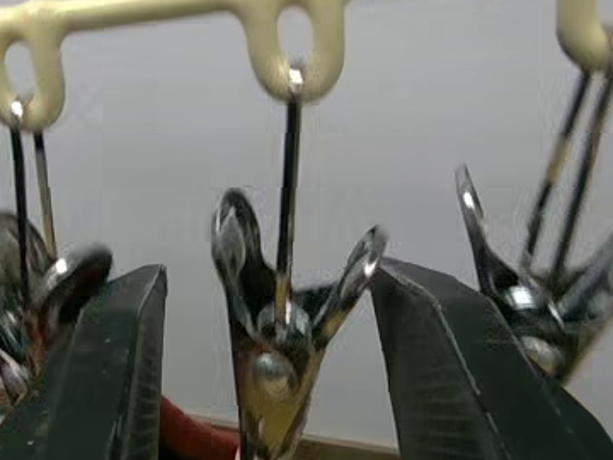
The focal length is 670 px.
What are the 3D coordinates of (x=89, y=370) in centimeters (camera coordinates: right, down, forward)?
(-2.3, 1.5, 7.0)

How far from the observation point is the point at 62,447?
2.42 inches

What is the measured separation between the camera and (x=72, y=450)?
6.1 cm

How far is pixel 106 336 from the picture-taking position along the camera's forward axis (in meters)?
0.075

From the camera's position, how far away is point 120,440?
0.209ft

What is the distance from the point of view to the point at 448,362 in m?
0.078

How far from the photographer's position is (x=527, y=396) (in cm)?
7.2

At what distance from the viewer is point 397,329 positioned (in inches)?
3.79

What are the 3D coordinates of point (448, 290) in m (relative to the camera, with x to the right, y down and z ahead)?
(0.018, 0.008, 0.089)

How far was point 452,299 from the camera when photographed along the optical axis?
0.087m

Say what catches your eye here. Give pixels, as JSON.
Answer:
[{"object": "hanger clip", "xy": [280, 300]}]
